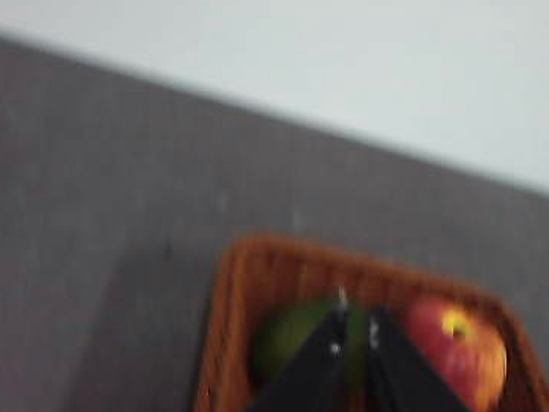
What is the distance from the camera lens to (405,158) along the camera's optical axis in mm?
779

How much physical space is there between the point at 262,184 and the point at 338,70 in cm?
16.9

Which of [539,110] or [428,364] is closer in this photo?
[428,364]

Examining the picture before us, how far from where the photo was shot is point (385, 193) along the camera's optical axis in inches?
27.06

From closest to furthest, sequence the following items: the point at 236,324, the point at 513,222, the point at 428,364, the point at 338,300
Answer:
the point at 428,364
the point at 236,324
the point at 338,300
the point at 513,222

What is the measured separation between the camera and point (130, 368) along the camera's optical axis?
1.364 ft

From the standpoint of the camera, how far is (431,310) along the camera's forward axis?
0.40 metres

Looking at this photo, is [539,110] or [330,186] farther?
[539,110]

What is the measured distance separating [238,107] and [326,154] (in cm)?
11.4

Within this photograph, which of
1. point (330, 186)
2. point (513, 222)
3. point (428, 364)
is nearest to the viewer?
point (428, 364)

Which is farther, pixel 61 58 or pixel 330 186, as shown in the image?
pixel 61 58

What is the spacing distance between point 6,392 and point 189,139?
332 millimetres

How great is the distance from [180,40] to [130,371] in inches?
15.65

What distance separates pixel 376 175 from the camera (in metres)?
0.72

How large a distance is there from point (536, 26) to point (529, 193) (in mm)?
208

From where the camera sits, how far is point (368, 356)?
4.32 inches

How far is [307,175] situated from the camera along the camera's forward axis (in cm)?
67.6

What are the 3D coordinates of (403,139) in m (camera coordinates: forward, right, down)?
(0.758, 0.144, -0.075)

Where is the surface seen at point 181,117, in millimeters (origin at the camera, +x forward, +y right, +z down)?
(702, -92, -88)

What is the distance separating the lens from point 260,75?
72.7 centimetres

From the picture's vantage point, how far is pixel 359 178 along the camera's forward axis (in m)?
0.70

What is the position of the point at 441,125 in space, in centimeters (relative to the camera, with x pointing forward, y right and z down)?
(74.7, 18.5, -8.9)

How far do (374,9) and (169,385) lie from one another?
0.44 m
